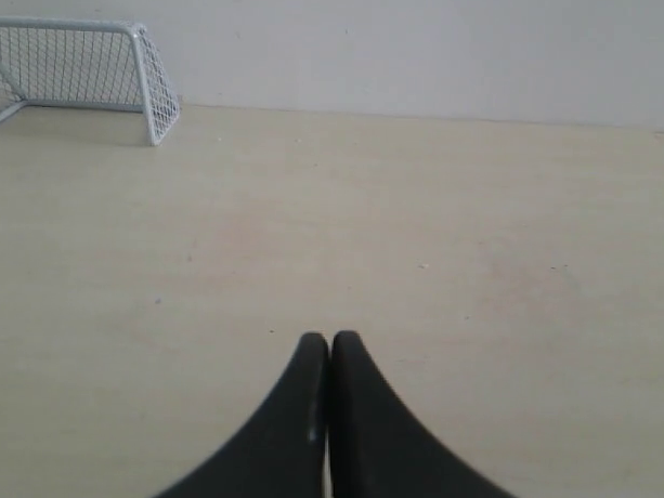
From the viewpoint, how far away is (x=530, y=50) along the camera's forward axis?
1.961 feet

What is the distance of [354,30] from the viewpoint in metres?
0.60

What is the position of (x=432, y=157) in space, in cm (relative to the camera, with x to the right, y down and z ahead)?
(11.1, -10.1, 58.3)

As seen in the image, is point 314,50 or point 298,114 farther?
point 298,114

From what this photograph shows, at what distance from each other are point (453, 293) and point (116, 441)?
0.804 feet

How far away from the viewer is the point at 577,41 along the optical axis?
58.7 centimetres

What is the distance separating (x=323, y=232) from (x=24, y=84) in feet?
1.47

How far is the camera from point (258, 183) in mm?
526

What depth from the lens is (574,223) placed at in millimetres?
486

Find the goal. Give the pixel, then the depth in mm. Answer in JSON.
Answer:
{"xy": [82, 71], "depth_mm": 631}

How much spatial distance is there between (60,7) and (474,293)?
56.8 cm

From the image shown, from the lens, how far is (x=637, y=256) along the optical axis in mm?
450

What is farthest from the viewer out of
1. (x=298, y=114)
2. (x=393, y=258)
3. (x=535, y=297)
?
(x=298, y=114)

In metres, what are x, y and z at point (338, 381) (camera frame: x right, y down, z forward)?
(0.001, 0.023, 0.095)

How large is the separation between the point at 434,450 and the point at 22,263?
1.405 ft

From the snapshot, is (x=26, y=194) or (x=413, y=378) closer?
(x=413, y=378)

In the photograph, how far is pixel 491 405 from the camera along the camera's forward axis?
32.7 centimetres

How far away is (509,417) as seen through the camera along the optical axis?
320 millimetres
